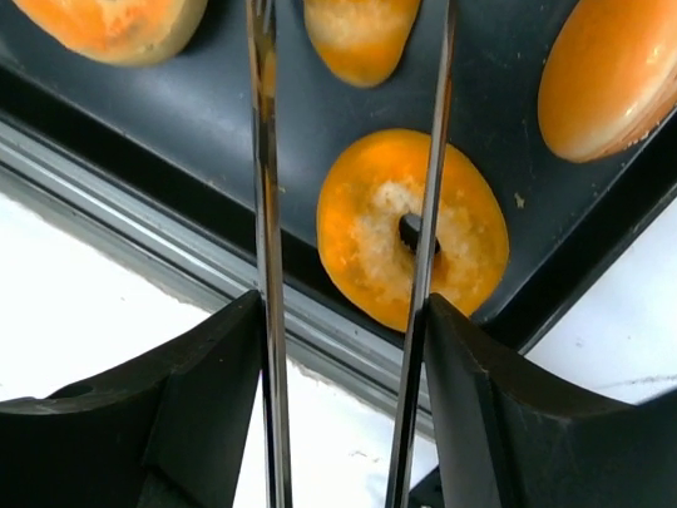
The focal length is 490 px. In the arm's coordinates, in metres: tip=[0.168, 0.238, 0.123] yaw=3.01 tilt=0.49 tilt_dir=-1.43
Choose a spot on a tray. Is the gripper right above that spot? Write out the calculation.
Tray: at (163, 129)
Where the gripper would land: (373, 218)
Gap right in the picture ~ -0.112 m
Gap up in the picture ~ 0.030 m
Picture right, in the arm's axes = (cos(yaw), sin(yaw)) = (cos(3.01), sin(3.01)) = (-0.991, 0.131)
Picture up, in the arm's axes = (-sin(yaw), cos(yaw)) = (-0.131, -0.991)
Move = gap right * picture right + gap up * picture up = -0.112 * (-0.991, 0.131) + 0.030 * (-0.131, -0.991) = (0.107, -0.044) m
Goal = tip + move = (0.168, 0.238) + (0.107, -0.044) = (0.275, 0.194) m
Distance to move = sqrt(0.107**2 + (-0.044)**2) = 0.116 m
Lined up (within 0.02 m)? 0.116 >= 0.02, so no
